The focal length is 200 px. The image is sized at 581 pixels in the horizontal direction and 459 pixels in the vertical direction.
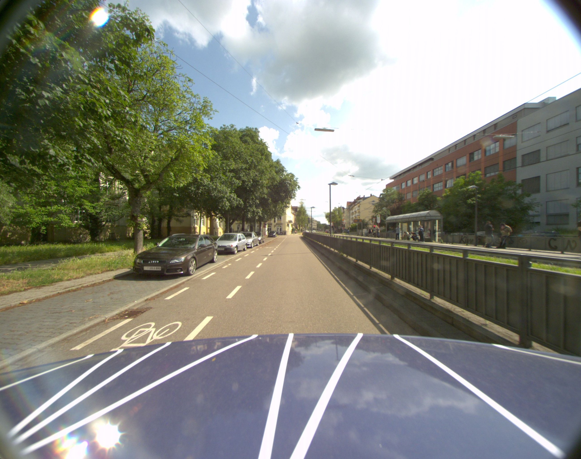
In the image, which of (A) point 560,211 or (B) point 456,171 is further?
(B) point 456,171

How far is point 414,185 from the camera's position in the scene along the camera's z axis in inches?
2607

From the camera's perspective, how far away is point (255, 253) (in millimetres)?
15320

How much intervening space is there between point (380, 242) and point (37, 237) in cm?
3549

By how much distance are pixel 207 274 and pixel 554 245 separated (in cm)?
1761

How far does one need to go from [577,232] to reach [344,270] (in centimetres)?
1049

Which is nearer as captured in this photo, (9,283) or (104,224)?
(9,283)

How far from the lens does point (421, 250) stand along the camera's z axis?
16.2m

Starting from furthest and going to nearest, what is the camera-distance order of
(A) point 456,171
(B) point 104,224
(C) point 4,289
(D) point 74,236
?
1. (A) point 456,171
2. (B) point 104,224
3. (D) point 74,236
4. (C) point 4,289

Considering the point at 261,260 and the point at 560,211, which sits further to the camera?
the point at 560,211

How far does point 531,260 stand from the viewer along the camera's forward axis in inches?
386

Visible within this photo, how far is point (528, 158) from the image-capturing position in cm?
3411

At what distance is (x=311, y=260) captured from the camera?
11.3 m

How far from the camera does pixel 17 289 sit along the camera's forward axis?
555cm

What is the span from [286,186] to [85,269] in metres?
21.5

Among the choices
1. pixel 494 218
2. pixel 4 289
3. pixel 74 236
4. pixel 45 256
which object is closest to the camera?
pixel 4 289

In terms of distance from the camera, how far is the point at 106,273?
751 centimetres

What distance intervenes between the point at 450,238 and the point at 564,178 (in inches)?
1152

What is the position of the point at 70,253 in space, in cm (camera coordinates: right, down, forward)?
(-1171, 117, 1079)

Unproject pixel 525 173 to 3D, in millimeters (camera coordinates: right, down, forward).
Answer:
(39474, -9782, 34456)

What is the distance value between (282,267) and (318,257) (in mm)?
3523

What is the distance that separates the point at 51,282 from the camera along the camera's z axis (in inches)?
242

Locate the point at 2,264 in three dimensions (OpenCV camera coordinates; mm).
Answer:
(-11568, 1296, 8165)
